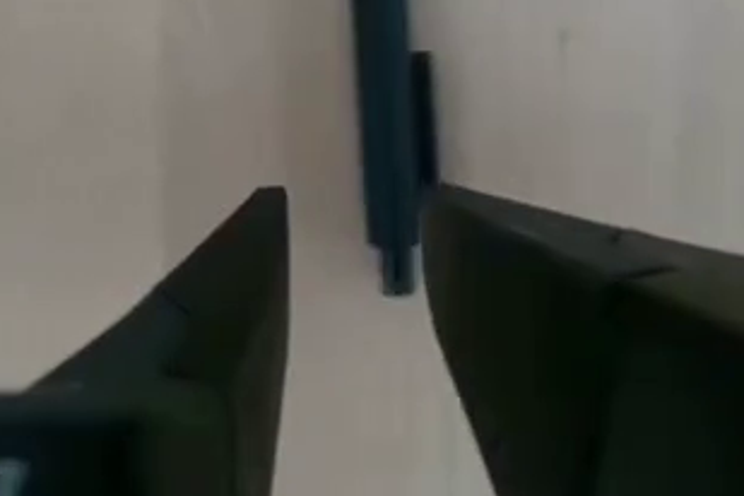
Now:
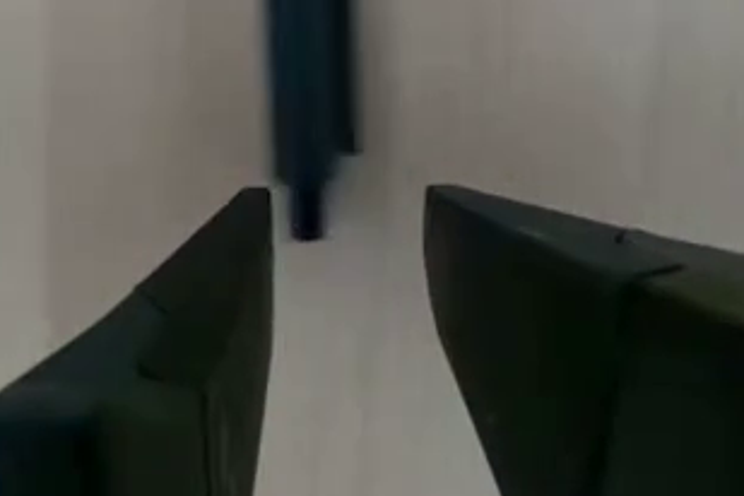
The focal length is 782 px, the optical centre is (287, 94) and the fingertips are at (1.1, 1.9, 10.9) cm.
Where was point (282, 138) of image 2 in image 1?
[373, 208]
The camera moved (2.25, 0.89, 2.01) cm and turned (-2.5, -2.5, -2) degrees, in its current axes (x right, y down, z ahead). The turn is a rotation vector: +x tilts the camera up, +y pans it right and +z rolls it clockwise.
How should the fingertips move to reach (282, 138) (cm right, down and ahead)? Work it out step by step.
Match in image 1: (373, 208)
Lens distortion: small
With the camera's turn undone = (373, 208) rotated by (2.5, 2.5, 2) degrees = (404, 177)
Disparity in x = 404 − 282 = 122 px
Pixels from centre = 404 − 287 = 117 px
Depth = (focal length × move right − pixels from centre × move ahead) ÷ disparity = (782 × 2.25 − 117 × 2.01) ÷ 122 = (1759.5 − 235.17) ÷ 122 = 1524.33 ÷ 122 = 12.5 cm
Right of the camera = (x − centre x) × depth ÷ focal length = (282 − 287) × 12.5 ÷ 782 = -0.1 cm
Down from the camera = (y − centre y) × depth ÷ focal length = (138 − 94) × 12.5 ÷ 782 = 0.7 cm
From the fingertips = (right, down, depth) − fingertips = (-0.1, 0.7, 12.5) − (1.1, 1.9, 10.9) = (-1.2, -1.2, 1.6) cm
Between the fingers? no
